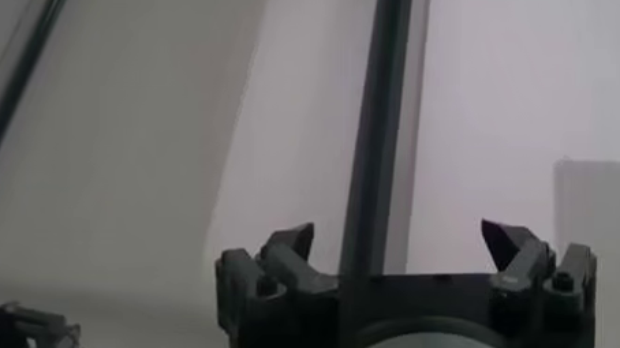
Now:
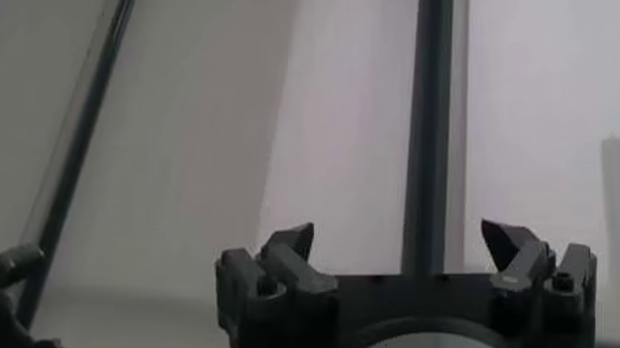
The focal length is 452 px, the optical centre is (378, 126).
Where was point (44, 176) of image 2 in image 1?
out of view
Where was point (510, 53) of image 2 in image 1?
[463, 58]
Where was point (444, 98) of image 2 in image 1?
[395, 99]
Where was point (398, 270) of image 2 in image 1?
[336, 275]
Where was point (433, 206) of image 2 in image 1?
[377, 209]
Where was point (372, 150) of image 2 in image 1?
[317, 149]
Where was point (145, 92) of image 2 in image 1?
[78, 75]
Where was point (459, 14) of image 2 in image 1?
[416, 16]
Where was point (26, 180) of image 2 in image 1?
out of view
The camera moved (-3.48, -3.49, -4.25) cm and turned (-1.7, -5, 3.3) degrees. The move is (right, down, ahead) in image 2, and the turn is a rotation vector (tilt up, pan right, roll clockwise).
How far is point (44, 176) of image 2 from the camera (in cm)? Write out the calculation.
Same point in image 1: out of view, so can't triangulate
Depth ~ 150.6 cm
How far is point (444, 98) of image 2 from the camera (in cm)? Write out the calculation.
Same point in image 1: (395, 99)
Lens distortion: small
Without the rotation = (395, 99) rotated by (1.7, 5, -3.3) degrees = (433, 83)
Disparity in y = 83 - 98 = -15 px
Pixels from centre = 83 - 126 = -43 px
Depth = (focal length * move down - pixels from centre * move ahead) / disparity = (452 * (-3.49) - (-43) * (-4.25)) / (-15) = (-1577.48 - 182.75) / (-15) = -1760.23 / (-15) = 117.3 cm
